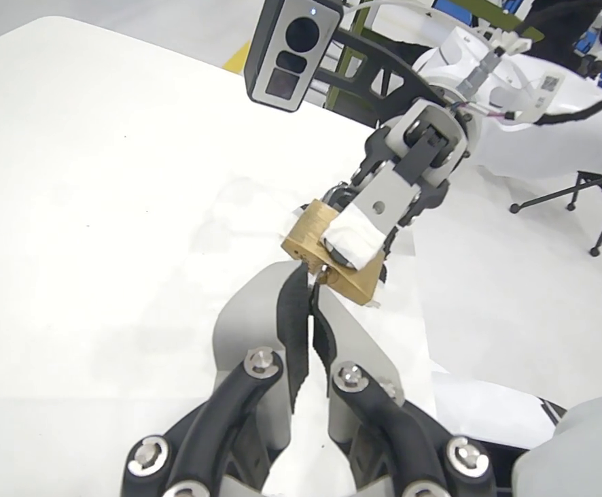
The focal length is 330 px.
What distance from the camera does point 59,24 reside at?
0.499m

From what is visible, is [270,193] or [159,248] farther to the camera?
[270,193]

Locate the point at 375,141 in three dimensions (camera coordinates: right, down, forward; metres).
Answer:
(0.037, -0.053, 0.167)

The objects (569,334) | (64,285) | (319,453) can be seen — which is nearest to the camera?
(319,453)

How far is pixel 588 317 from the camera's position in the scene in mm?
1591

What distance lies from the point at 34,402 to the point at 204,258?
0.160 metres

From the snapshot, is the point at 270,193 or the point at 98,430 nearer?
the point at 98,430

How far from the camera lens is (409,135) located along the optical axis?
161 millimetres

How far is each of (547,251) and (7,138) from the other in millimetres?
2375

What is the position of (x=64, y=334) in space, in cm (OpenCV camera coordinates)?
(-16.4, 5.9, 22.1)

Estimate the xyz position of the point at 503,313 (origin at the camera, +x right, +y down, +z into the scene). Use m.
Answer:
(0.920, 0.289, 1.389)

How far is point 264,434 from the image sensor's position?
0.271ft

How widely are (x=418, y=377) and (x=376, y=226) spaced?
205mm

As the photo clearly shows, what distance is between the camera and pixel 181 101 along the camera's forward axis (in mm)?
461

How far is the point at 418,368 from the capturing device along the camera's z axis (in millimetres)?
288

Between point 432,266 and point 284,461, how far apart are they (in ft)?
4.553

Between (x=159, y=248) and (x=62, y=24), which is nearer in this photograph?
(x=159, y=248)

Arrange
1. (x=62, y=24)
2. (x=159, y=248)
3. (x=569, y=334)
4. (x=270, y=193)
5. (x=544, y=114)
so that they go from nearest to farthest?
(x=544, y=114) → (x=159, y=248) → (x=270, y=193) → (x=62, y=24) → (x=569, y=334)

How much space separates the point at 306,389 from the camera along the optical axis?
244 millimetres

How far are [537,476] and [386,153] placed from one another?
0.339m

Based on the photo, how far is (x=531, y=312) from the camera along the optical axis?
146.0cm

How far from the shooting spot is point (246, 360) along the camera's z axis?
85mm

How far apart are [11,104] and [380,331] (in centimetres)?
45.4
